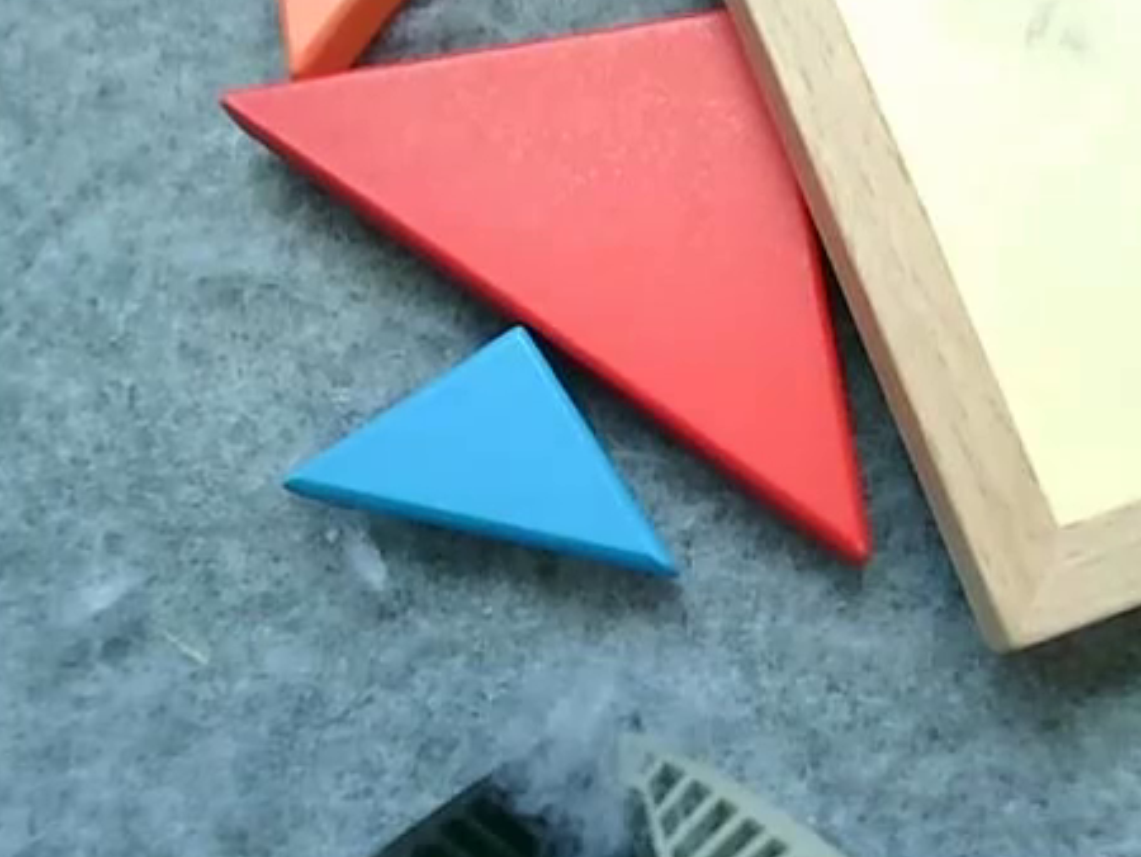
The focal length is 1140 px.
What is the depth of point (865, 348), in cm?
13.8
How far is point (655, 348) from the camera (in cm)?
13.1
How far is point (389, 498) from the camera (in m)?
0.13
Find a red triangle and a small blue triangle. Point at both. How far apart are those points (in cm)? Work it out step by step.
Red triangle: pixel (627, 219), depth: about 13.3 cm
Small blue triangle: pixel (485, 452), depth: about 13.2 cm
Offset in the image plane: about 3.2 cm
Depth offset = 13.3 - 13.2 = 0.1 cm
Total distance = sqrt(offset in the image plane^2 + depth offset^2) = sqrt(3.2^2 + 0.1^2) = 3.2 cm
